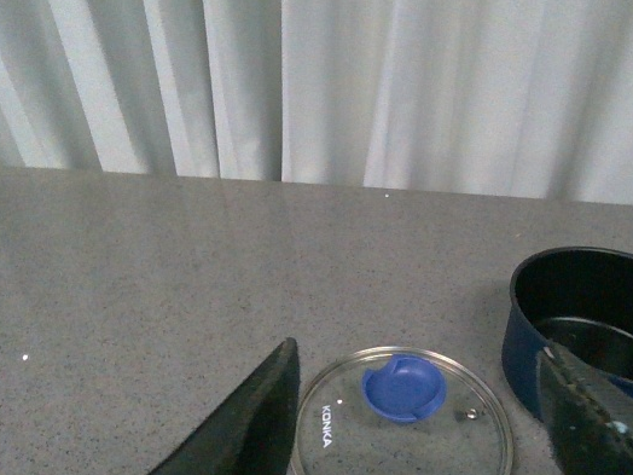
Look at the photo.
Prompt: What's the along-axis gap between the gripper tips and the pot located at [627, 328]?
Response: 28.0 cm

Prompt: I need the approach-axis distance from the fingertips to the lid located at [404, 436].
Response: 16.7 cm

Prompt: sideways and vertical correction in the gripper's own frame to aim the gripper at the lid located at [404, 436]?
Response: right: 1.6 cm, down: 22.8 cm

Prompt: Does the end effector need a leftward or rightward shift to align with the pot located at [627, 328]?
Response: right

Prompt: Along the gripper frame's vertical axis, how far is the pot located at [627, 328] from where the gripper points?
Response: down: 21.6 cm

